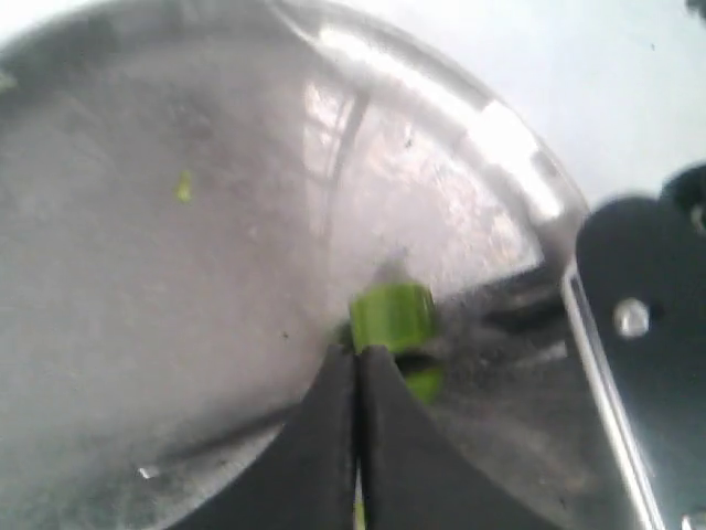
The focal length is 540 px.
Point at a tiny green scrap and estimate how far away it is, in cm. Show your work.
Position in the image: (182, 192)
Endpoints: (183, 171), (183, 202)
Size in the image = 202 - 171 = 31 px
Physical size ≈ 1.1 cm
Distance = focal length × physical size / size in the image = 540 × 1.1 / 31 = 19.2 cm
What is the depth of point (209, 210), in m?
0.187
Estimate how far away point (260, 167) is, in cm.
20.1
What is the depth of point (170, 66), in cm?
20.2
